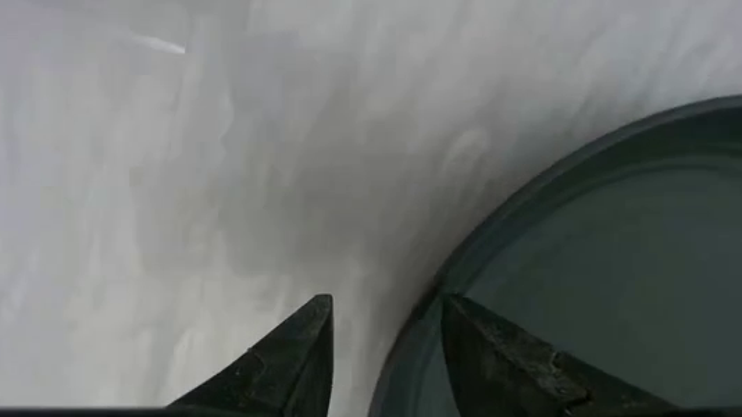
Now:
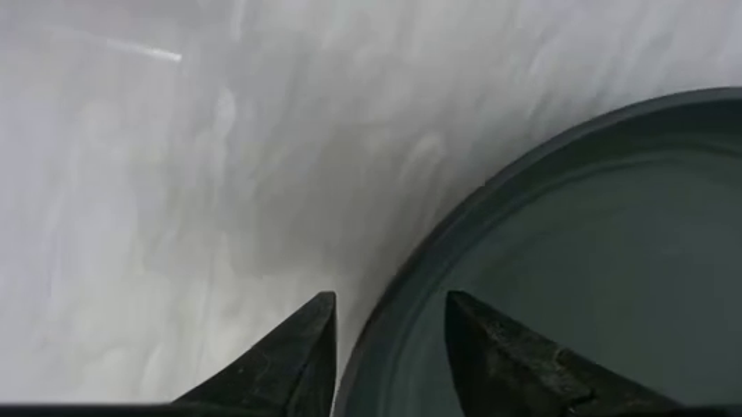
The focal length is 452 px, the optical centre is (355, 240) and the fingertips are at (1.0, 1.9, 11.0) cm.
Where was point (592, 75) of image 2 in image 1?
[636, 78]
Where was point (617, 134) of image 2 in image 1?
[655, 135]
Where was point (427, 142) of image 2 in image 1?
[468, 137]
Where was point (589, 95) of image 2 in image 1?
[634, 97]
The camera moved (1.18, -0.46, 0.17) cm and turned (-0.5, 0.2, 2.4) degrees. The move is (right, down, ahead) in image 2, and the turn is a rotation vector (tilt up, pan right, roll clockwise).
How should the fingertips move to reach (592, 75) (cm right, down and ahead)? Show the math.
Match in image 1: (636, 78)
Lens distortion: small
Corrected for the turn = (636, 78) rotated by (0.5, -0.2, -2.4) degrees = (628, 62)
Parallax in x = 628 - 592 = 36 px
Pixels from centre = 628 - 355 = 273 px
Depth = (focal length * move right - pixels from centre * move ahead) / parallax = (452 * 1.18 - 273 * 0.17) / 36 = (533.36 - 46.41) / 36 = 486.95 / 36 = 13.5 cm
Right of the camera = (x - centre x) * depth / focal length = (592 - 355) * 13.5 / 452 = 7.1 cm
Down from the camera = (y - centre y) * depth / focal length = (75 - 240) * 13.5 / 452 = -4.9 cm
From the fingertips = (right, down, depth) - fingertips = (7.1, -4.9, 13.5) - (1.0, 1.9, 11.0) = (6.1, -6.8, 2.5) cm
Between the fingers? no
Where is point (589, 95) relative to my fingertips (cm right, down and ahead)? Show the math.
Match in image 1: (634, 97)
Lens distortion: small
Corrected for the turn = (634, 97) rotated by (0.5, -0.2, -2.4) degrees = (626, 81)
Parallax in x = 626 - 589 = 37 px
Pixels from centre = 626 - 355 = 271 px
Depth = (focal length * move right - pixels from centre * move ahead) / parallax = (452 * 1.18 - 271 * 0.17) / 37 = (533.36 - 46.07) / 37 = 487.29 / 37 = 13.2 cm
Right of the camera = (x - centre x) * depth / focal length = (589 - 355) * 13.2 / 452 = 6.8 cm
Down from the camera = (y - centre y) * depth / focal length = (95 - 240) * 13.2 / 452 = -4.2 cm
From the fingertips = (right, down, depth) - fingertips = (6.8, -4.2, 13.2) - (1.0, 1.9, 11.0) = (5.8, -6.1, 2.2) cm
Between the fingers? no
